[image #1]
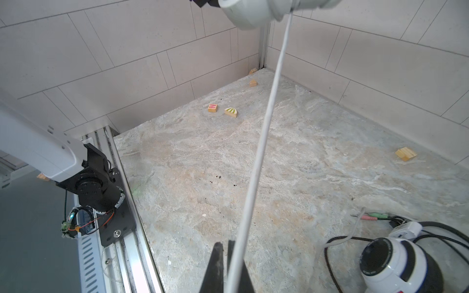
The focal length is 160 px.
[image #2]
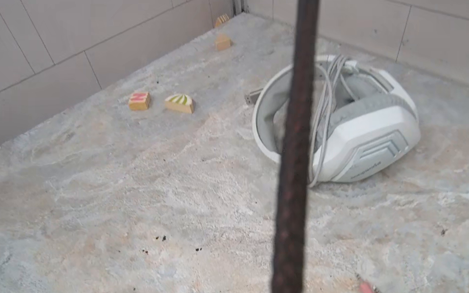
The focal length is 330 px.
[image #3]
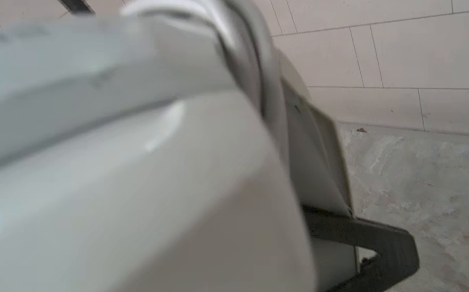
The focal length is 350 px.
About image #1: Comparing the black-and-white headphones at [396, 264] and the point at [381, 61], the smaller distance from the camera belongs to the black-and-white headphones at [396, 264].
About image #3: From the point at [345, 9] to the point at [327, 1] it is 0.04 m.
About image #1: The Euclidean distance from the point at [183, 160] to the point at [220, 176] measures 0.12 m.
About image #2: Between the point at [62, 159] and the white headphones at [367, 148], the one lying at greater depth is the point at [62, 159].
